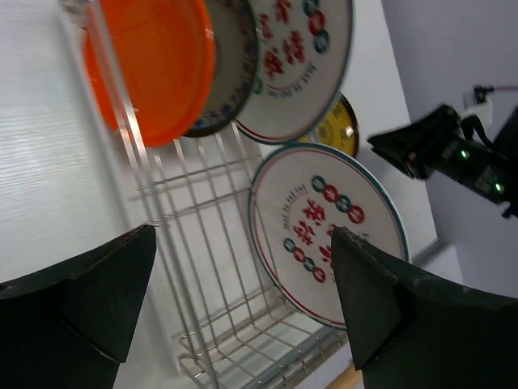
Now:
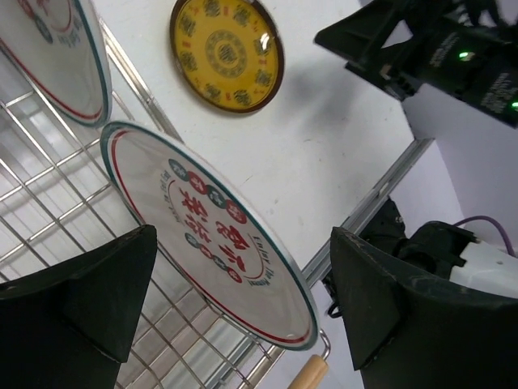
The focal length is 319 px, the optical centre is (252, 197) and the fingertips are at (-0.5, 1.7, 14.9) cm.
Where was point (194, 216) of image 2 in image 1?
[308, 222]
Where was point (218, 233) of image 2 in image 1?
[326, 235]
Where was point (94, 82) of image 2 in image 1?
[299, 117]
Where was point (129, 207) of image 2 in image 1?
[244, 211]
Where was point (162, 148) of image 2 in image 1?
[321, 165]
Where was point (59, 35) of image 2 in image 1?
[271, 90]
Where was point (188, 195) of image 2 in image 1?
[314, 204]
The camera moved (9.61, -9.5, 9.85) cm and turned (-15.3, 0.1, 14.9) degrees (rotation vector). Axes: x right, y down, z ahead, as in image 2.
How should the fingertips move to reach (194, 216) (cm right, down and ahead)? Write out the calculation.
Same point in image 1: (308, 222)
Lens distortion: small
Without the rotation = (308, 222) rotated by (15.3, -0.1, -14.9) degrees = (302, 121)
Shift in x = 302 - 194 = 108 px
Pixels from centre = 302 - 252 = 50 px
Depth = (focal length * move right - pixels from centre * move ahead) / shift = (319 * 9.61 - 50 * 9.85) / 108 = (3065.59 - 492.5) / 108 = 2573.09 / 108 = 23.8 cm
Right of the camera = (x - centre x) * depth / focal length = (194 - 252) * 23.8 / 319 = -4.3 cm
Down from the camera = (y - centre y) * depth / focal length = (216 - 197) * 23.8 / 319 = 1.4 cm
From the fingertips = (right, down, depth) - fingertips = (-4.3, 1.4, 23.8) - (-0.5, 1.7, 14.9) = (-3.8, -0.3, 8.9) cm
Between the fingers? no
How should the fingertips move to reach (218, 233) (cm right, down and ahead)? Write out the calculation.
Same point in image 1: (326, 235)
Lens distortion: small
Without the rotation = (326, 235) rotated by (15.3, -0.1, -14.9) degrees = (323, 130)
Shift in x = 323 - 218 = 105 px
Pixels from centre = 323 - 252 = 71 px
Depth = (focal length * move right - pixels from centre * move ahead) / shift = (319 * 9.61 - 71 * 9.85) / 105 = (3065.59 - 699.35) / 105 = 2366.24 / 105 = 22.5 cm
Right of the camera = (x - centre x) * depth / focal length = (218 - 252) * 22.5 / 319 = -2.4 cm
Down from the camera = (y - centre y) * depth / focal length = (233 - 197) * 22.5 / 319 = 2.5 cm
From the fingertips = (right, down, depth) - fingertips = (-2.4, 2.5, 22.5) - (-0.5, 1.7, 14.9) = (-1.9, 0.8, 7.6) cm
Between the fingers? no
